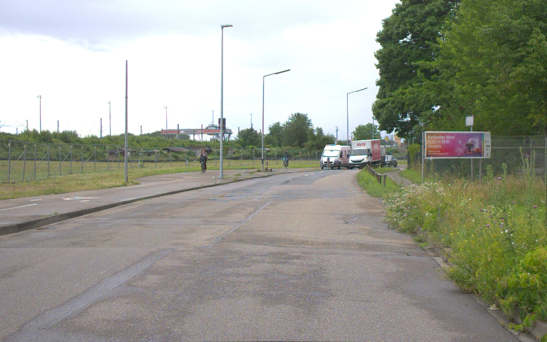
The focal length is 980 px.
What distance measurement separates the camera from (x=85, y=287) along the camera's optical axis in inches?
420

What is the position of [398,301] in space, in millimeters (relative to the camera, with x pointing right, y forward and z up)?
(1290, 9931, -1352)

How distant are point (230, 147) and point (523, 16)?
28585 millimetres

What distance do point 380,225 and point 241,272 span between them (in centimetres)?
838

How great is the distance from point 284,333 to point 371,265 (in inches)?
197

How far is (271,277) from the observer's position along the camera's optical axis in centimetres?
1155

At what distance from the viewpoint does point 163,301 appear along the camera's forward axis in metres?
9.55

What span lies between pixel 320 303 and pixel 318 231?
8.40 metres

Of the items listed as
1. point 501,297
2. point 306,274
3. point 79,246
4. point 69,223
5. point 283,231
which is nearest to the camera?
point 501,297

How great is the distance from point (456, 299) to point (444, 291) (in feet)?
2.28

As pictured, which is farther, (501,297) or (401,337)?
(501,297)

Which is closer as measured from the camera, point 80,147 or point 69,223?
point 69,223

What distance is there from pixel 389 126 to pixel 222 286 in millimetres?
67576

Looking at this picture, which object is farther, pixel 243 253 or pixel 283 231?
pixel 283 231

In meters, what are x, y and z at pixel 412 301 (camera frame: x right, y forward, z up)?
(1.45, 9.99, -1.36)

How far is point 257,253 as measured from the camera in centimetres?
1395

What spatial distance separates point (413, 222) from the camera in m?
18.8

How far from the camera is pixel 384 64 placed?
2733 inches

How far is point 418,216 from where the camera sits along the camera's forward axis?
1912 centimetres

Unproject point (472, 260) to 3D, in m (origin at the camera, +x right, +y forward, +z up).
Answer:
(2.16, 10.52, -1.00)

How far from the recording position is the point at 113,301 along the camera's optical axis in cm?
959

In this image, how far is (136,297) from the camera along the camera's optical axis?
9.86m

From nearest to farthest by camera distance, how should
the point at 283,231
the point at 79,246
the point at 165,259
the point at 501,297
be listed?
the point at 501,297 → the point at 165,259 → the point at 79,246 → the point at 283,231
